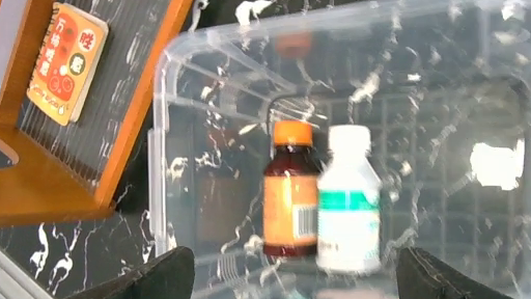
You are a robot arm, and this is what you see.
1. Does the orange cap near (291,132) fall outside a 8 in radius around the gripper's fingertips? True or false?
False.
2. Is the gripper to the left or right of the green label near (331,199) in the image?
Left.
3. On screen, must the orange cap near (291,132) move down or up to reach the green label?
Down.
